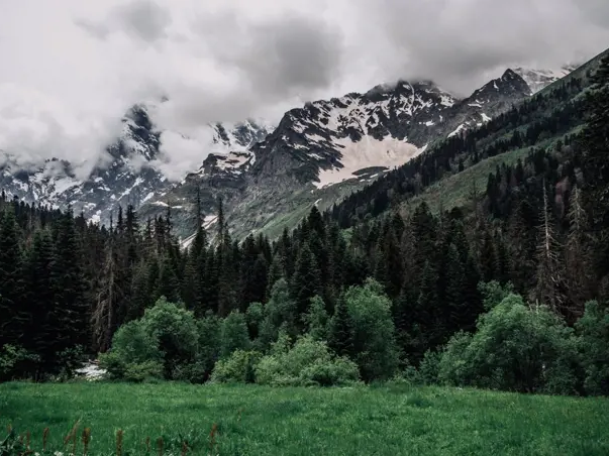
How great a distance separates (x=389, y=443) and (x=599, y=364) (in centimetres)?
3558

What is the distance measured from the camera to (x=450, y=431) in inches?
589

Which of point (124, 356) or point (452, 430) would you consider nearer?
point (452, 430)

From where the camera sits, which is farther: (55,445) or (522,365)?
(522,365)

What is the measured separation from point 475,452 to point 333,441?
145 inches

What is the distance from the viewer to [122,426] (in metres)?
15.8

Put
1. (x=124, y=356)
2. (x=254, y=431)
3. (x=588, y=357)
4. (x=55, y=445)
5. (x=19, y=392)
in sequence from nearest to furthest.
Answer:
1. (x=55, y=445)
2. (x=254, y=431)
3. (x=19, y=392)
4. (x=588, y=357)
5. (x=124, y=356)

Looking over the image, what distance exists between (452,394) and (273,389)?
31.9 feet

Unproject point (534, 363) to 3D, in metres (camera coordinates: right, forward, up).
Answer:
(20.13, 44.06, -11.89)

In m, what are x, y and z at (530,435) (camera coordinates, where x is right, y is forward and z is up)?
(6.28, 13.97, -5.77)

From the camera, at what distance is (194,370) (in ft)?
197

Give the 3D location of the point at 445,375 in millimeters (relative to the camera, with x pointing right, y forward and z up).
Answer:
(13921, 49374, -14595)

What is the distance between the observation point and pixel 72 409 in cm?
1924

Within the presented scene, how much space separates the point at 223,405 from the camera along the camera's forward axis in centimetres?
2075

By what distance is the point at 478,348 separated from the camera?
4483cm

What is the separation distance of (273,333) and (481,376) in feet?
121

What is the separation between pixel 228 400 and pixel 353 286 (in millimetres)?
57564

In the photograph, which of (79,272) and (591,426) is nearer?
(591,426)

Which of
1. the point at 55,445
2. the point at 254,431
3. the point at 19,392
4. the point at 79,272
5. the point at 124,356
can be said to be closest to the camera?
the point at 55,445

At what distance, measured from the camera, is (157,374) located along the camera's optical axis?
1886 inches

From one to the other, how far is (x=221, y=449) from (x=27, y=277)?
47.3 metres

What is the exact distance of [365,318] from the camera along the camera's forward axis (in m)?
63.0

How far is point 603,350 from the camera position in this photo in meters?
40.4
